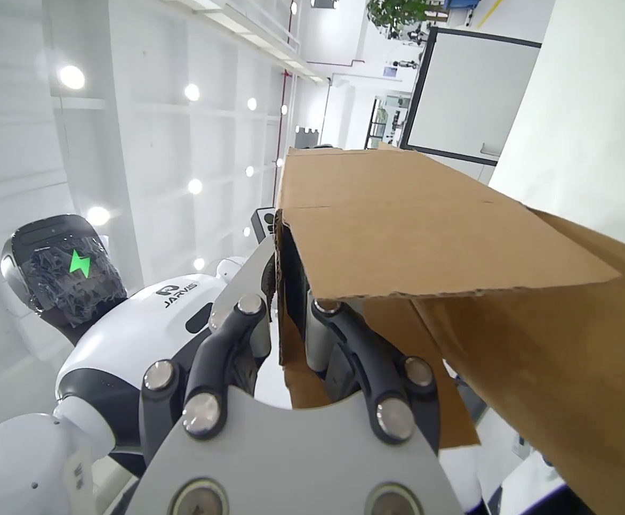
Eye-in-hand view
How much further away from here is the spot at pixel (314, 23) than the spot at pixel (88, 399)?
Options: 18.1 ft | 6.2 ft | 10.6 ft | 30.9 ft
18.1 ft
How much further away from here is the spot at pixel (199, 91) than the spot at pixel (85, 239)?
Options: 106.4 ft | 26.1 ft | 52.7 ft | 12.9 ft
12.9 ft
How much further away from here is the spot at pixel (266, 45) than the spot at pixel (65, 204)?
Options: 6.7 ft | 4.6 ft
6.7 ft
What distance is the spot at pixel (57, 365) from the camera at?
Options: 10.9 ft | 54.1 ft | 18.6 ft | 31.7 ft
10.9 ft
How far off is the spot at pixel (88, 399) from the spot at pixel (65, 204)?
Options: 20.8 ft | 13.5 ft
13.5 ft
